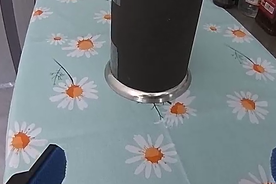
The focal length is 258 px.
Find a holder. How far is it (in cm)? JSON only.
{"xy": [155, 30], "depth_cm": 26.6}
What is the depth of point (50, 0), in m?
0.505
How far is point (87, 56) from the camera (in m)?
0.373
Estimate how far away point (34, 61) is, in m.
0.346
